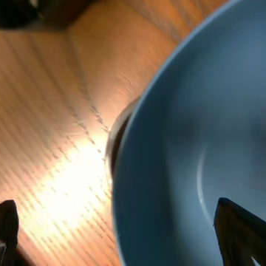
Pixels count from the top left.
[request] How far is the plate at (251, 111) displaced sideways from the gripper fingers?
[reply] About 7.7 cm right, I think.
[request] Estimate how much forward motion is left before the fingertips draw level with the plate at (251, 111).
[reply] Estimated 5.7 cm.
